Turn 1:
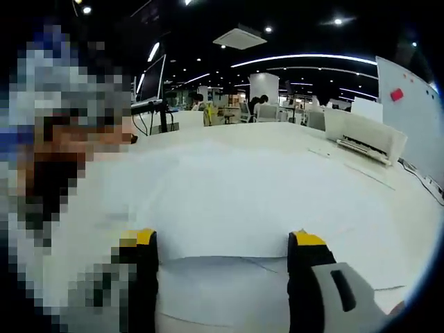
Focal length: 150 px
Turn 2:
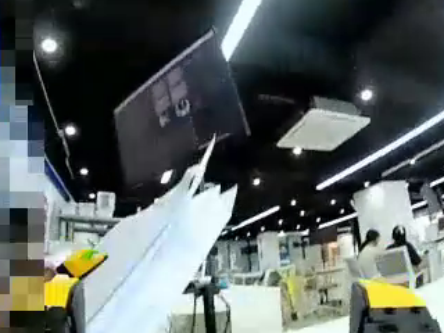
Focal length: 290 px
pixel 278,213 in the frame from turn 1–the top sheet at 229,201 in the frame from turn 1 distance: 5.8cm
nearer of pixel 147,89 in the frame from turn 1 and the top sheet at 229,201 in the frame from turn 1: The top sheet at 229,201 in the frame from turn 1
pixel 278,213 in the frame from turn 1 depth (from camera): 14.4cm
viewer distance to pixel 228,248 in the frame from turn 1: 10.8cm
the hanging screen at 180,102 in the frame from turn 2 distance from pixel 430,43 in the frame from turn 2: 311.5cm
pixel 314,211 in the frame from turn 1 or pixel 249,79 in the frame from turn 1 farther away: Pixel 249,79 in the frame from turn 1
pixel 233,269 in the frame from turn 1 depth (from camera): 8.9cm
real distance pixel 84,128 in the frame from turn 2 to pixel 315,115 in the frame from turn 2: 301.3cm
